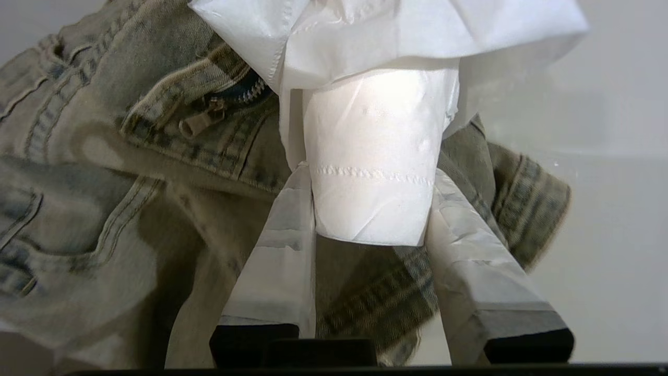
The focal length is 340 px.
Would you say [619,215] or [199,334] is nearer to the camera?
[199,334]

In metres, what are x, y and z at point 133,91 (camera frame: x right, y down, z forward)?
(-0.088, -0.044, 0.147)

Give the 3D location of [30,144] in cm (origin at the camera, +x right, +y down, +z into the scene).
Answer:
(-14.3, -2.2, 15.8)

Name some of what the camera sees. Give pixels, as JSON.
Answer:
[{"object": "paper roll", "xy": [373, 157]}]

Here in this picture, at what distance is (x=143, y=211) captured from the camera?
0.608 feet

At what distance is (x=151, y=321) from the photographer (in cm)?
18.4

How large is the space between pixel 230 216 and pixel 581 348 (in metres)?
0.27

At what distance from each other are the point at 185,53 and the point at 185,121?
30 mm

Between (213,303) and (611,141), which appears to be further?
(611,141)

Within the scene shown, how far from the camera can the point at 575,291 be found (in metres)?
0.25

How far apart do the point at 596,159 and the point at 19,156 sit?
0.34 metres

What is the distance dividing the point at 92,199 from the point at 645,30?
36.7 cm

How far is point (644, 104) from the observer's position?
23.7cm

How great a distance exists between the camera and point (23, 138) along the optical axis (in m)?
0.16

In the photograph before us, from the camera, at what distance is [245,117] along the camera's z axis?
0.17 metres

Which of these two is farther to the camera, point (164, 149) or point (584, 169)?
point (584, 169)

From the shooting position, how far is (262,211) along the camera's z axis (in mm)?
174

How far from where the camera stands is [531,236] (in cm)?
17.8
